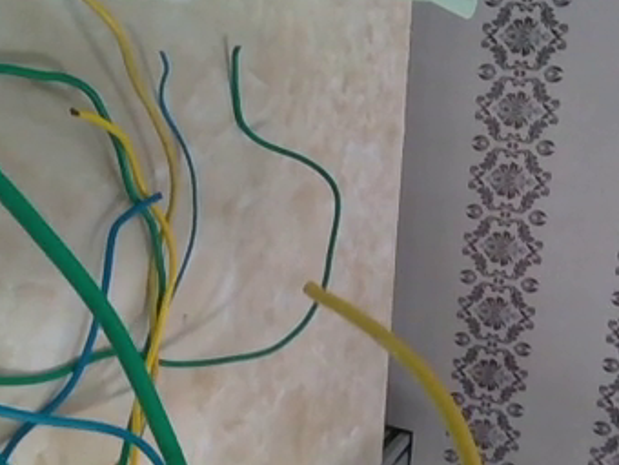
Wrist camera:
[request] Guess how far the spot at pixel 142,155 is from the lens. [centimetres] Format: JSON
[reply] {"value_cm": 29.7}
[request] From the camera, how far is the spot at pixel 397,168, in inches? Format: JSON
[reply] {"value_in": 22.4}
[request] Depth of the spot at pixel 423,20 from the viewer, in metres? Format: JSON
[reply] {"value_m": 0.629}
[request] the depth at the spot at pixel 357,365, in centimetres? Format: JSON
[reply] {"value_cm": 53.7}
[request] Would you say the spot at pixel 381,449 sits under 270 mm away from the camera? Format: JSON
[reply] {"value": false}
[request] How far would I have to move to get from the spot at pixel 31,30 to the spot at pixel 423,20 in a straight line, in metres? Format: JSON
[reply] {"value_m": 0.447}
